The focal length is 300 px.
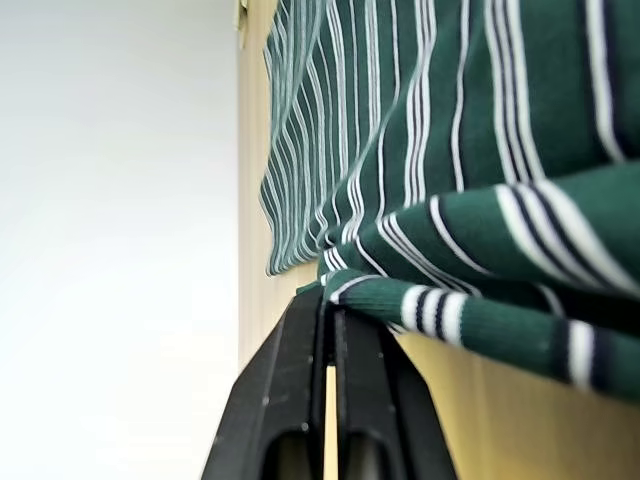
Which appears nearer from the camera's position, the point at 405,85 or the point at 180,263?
the point at 405,85

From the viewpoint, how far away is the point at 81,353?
53.5cm

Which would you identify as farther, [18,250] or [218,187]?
[218,187]

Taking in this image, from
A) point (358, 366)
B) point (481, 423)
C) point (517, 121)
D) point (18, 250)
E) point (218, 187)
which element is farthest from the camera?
point (218, 187)

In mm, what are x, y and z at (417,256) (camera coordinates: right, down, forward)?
(27, -1, 89)

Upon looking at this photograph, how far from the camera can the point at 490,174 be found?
0.090 m

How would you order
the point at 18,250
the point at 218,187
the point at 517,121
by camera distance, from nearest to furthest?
the point at 517,121, the point at 18,250, the point at 218,187

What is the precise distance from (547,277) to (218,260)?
675 millimetres

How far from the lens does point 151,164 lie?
0.653m

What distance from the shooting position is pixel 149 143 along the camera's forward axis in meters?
0.658

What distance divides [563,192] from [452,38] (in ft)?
0.251

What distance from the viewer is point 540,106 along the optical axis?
3.03 inches

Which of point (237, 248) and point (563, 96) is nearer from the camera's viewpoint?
point (563, 96)

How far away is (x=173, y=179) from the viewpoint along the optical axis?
667mm

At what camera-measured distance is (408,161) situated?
0.375ft

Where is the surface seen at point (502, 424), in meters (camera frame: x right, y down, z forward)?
(0.061, 0.057, 0.105)

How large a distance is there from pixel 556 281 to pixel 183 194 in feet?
2.366

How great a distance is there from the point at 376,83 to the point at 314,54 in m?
0.097

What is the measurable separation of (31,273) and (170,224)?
0.242 meters

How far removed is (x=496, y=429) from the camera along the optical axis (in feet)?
0.349

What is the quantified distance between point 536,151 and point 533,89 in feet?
0.051

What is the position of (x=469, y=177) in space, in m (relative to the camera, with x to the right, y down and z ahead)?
(0.045, -0.025, 0.094)

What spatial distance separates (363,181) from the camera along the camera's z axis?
0.154m
